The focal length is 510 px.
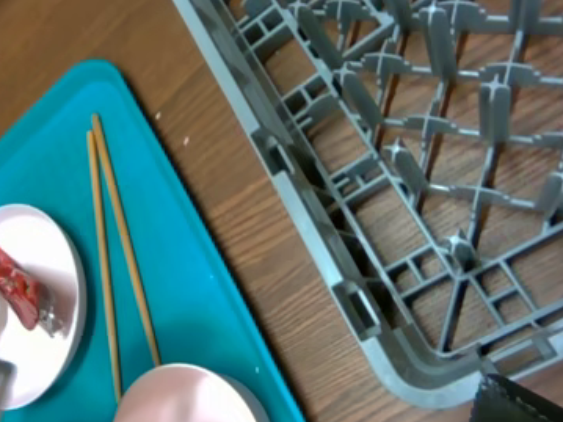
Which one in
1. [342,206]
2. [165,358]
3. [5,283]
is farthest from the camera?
[5,283]

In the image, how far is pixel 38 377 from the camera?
428mm

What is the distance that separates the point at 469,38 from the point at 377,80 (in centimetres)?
6.7

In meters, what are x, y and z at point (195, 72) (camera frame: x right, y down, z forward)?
(-0.074, -0.118, 0.430)

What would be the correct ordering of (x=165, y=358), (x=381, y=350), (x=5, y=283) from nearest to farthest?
1. (x=381, y=350)
2. (x=165, y=358)
3. (x=5, y=283)

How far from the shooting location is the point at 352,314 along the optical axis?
249 mm

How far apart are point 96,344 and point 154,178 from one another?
0.150 meters

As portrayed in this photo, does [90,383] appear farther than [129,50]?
No

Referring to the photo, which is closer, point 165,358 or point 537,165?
point 537,165

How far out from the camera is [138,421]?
350mm

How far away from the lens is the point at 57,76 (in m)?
0.494

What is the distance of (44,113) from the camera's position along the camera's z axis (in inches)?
18.80

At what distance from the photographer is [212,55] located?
0.987 feet

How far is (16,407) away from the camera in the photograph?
0.416 m

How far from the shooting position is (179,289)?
1.305ft

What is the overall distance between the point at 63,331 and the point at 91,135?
177 mm

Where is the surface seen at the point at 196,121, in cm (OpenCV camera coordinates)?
(-7.2, -7.5, 42.2)

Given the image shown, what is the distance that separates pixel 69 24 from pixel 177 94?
170mm

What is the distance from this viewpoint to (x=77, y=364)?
0.422 m

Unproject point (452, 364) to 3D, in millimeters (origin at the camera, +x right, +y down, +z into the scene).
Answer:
(89, 81, 279)

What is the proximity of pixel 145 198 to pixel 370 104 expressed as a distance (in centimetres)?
20.9

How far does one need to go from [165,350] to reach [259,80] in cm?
21.8

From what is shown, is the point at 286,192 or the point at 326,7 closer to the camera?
the point at 286,192
